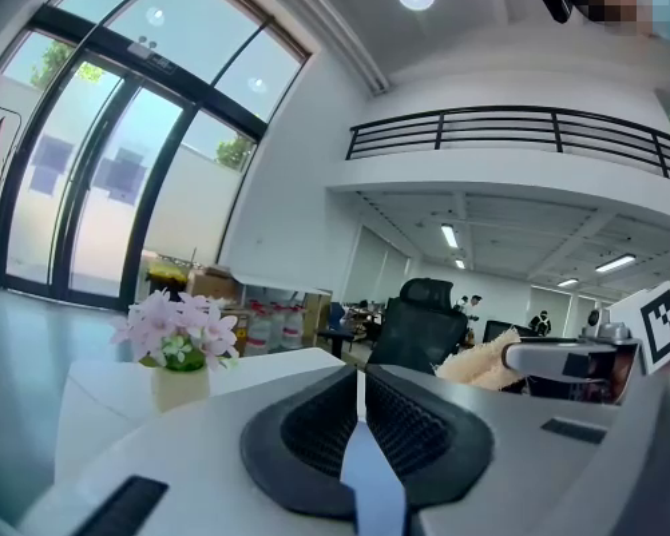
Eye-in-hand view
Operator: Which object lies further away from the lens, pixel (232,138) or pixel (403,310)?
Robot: Pixel (232,138).
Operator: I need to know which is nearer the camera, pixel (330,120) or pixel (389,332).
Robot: Pixel (389,332).
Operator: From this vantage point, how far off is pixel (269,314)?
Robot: Approximately 199 cm.
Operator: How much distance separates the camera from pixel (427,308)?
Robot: Approximately 103 cm.
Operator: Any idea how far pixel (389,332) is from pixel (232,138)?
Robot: Approximately 282 cm.
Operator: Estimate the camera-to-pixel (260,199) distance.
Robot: Approximately 241 cm.
